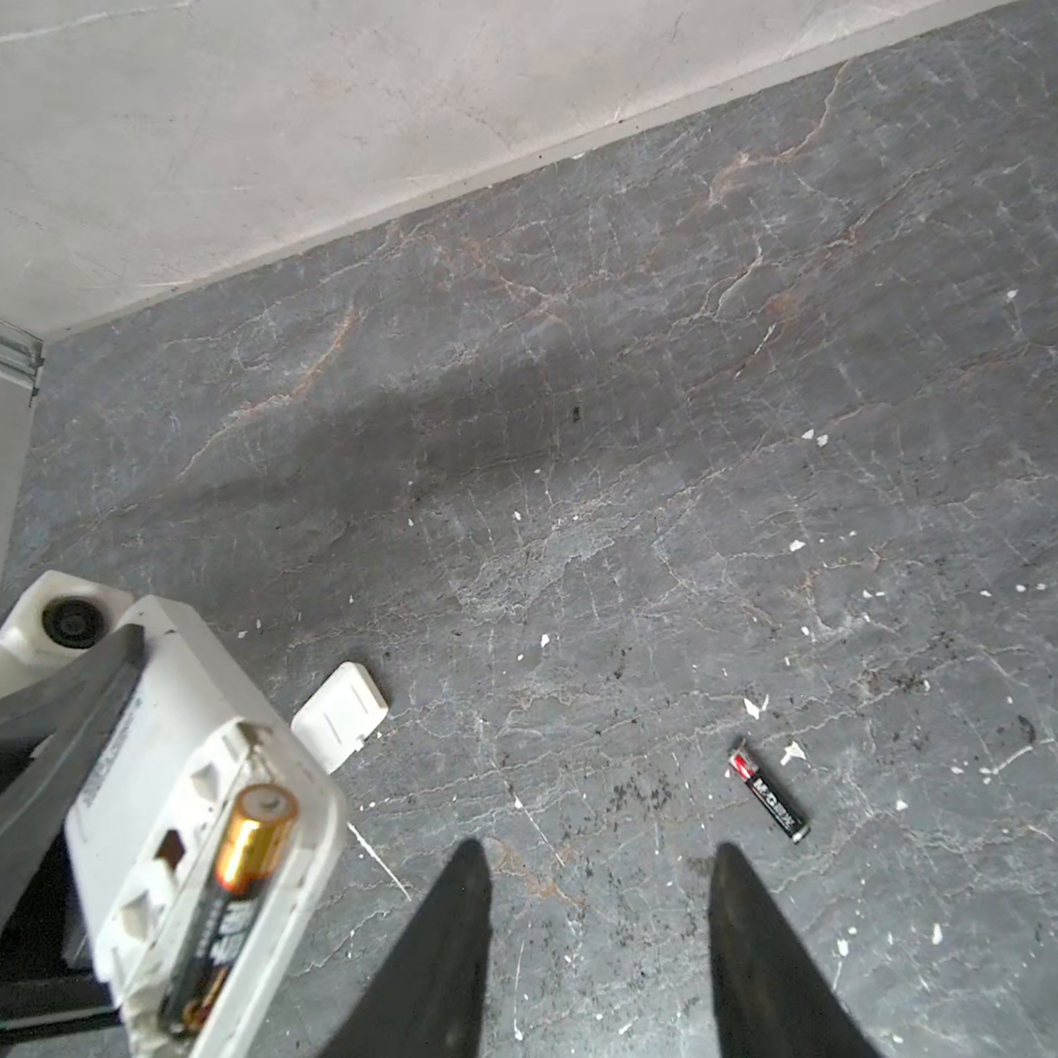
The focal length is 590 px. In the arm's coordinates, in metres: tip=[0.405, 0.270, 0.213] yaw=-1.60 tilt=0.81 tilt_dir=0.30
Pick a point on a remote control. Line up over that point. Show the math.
Remote control: pixel (174, 778)
Spot straight below the gripper: (733, 772)
Gap right in the picture ~ -0.093 m
Gap up in the picture ~ 0.011 m
Picture right, in the arm's axes = (cos(yaw), sin(yaw)) = (cos(-1.60), sin(-1.60)) = (-0.029, -1.000)
Picture up, in the arm's axes = (-sin(yaw), cos(yaw)) = (1.000, -0.029)
Move = gap right * picture right + gap up * picture up = -0.093 * (-0.029, -1.000) + 0.011 * (1.000, -0.029) = (0.014, 0.093) m
New position = tip + move = (0.405, 0.270) + (0.014, 0.093) = (0.419, 0.363) m
Length of the move = sqrt(0.014**2 + 0.093**2) = 0.094 m
Lined up to begin with (within 0.02 m)? 0.094 >= 0.02, so no
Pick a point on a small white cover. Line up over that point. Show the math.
Small white cover: pixel (341, 715)
Spot straight below the gripper: (733, 772)
Gap right in the picture ~ -0.220 m
Gap up in the picture ~ 0.026 m
Picture right, in the arm's axes = (cos(yaw), sin(yaw)) = (cos(-1.60), sin(-1.60)) = (-0.029, -1.000)
Picture up, in the arm's axes = (-sin(yaw), cos(yaw)) = (1.000, -0.029)
Move = gap right * picture right + gap up * picture up = -0.220 * (-0.029, -1.000) + 0.026 * (1.000, -0.029) = (0.032, 0.219) m
New position = tip + move = (0.405, 0.270) + (0.032, 0.219) = (0.437, 0.489) m
Length of the move = sqrt(0.032**2 + 0.219**2) = 0.221 m
Lined up to begin with (within 0.02 m)? 0.221 >= 0.02, so no
